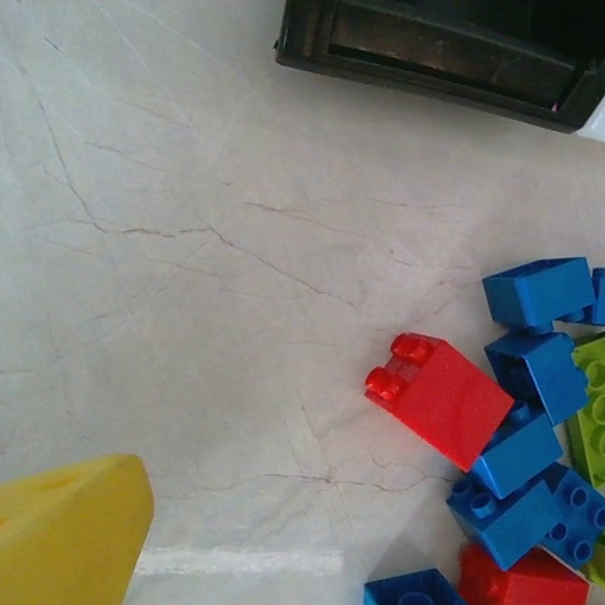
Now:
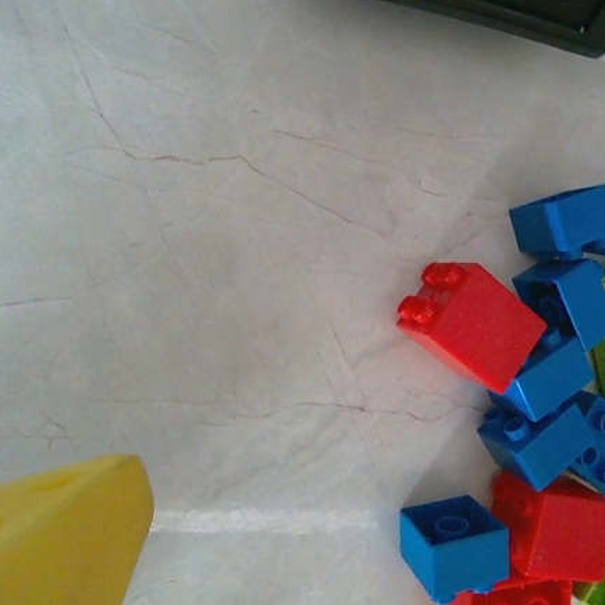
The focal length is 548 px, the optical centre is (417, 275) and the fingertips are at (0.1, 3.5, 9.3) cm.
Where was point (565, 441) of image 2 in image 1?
[532, 519]
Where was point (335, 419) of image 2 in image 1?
[299, 491]
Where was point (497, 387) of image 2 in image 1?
[462, 463]
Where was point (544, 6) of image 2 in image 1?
[515, 86]
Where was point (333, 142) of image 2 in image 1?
[305, 214]
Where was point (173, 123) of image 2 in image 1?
[144, 196]
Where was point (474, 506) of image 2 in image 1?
[440, 582]
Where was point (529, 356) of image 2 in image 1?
[495, 432]
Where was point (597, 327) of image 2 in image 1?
[566, 402]
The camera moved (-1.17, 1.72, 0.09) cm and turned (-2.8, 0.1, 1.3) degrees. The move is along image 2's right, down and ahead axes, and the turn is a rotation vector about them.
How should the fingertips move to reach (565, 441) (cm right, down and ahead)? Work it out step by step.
Same point in image 1: (532, 519)
Lens distortion: small
Without the rotation = (532, 519) rotated by (2.8, -0.1, -1.3) degrees = (534, 485)
Disparity in y = 485 - 441 = 44 px
Pixels from centre = 485 - 275 = 210 px
Depth = (focal length * move down - pixels from centre * move ahead) / disparity = (548 * 1.72 - 210 * 0.09) / 44 = (942.56 - 18.9) / 44 = 923.66 / 44 = 21.0 cm
Right of the camera = (x - centre x) * depth / focal length = (565 - 417) * 21.0 / 548 = 5.7 cm
Down from the camera = (y - centre y) * depth / focal length = (441 - 275) * 21.0 / 548 = 6.4 cm
From the fingertips = (right, down, depth) - fingertips = (5.7, 6.4, 21.0) - (0.1, 3.5, 9.3) = (5.6, 2.9, 11.7) cm
Is that point where the fingertips would close? no
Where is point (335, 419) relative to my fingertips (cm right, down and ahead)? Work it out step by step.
Same point in image 1: (299, 491)
Lens distortion: small
Without the rotation = (299, 491) rotated by (2.8, -0.1, -1.3) degrees = (305, 463)
Disparity in y = 463 - 419 = 44 px
Pixels from centre = 463 - 275 = 188 px
Depth = (focal length * move down - pixels from centre * move ahead) / disparity = (548 * 1.72 - 188 * 0.09) / 44 = (942.56 - 16.92) / 44 = 925.64 / 44 = 21.0 cm
Right of the camera = (x - centre x) * depth / focal length = (335 - 417) * 21.0 / 548 = -3.1 cm
Down from the camera = (y - centre y) * depth / focal length = (419 - 275) * 21.0 / 548 = 5.5 cm
From the fingertips = (right, down, depth) - fingertips = (-3.1, 5.5, 21.0) - (0.1, 3.5, 9.3) = (-3.2, 2.0, 11.7) cm
Is that point where the fingertips would close? no
